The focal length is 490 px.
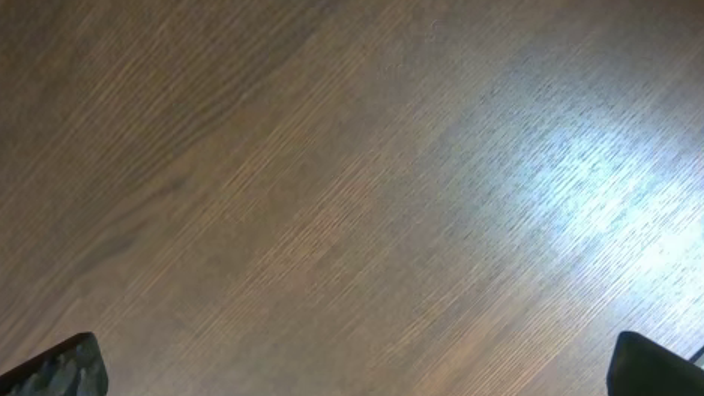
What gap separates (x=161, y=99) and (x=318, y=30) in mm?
101

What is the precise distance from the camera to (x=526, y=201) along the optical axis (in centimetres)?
32.8

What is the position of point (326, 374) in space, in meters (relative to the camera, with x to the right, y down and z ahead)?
(-0.018, 0.125, 0.350)

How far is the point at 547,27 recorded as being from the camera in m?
0.297

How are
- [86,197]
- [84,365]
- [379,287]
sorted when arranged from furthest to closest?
[379,287] > [86,197] > [84,365]

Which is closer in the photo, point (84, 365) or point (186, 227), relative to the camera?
point (84, 365)

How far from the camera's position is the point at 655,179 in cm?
33.3

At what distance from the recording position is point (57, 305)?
31.5cm

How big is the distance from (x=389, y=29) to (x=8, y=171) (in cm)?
24.1

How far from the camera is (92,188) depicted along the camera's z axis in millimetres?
296

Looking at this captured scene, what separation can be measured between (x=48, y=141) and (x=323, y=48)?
0.559 feet

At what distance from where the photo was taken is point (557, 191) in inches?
12.92

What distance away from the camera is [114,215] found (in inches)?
11.91

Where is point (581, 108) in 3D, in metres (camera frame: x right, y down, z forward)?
(0.151, -0.059, 0.314)

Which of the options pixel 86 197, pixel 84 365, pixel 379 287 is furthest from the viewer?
pixel 379 287

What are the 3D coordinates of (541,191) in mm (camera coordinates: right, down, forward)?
(128, -5, 327)

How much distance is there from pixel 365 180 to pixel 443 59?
0.090m

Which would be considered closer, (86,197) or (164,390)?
(86,197)

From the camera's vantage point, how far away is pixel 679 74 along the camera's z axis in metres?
0.313

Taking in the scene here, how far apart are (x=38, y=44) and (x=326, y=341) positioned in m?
0.254

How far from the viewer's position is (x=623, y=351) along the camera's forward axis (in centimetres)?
9.0

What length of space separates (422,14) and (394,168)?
0.096 metres

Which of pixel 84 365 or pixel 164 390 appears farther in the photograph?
pixel 164 390
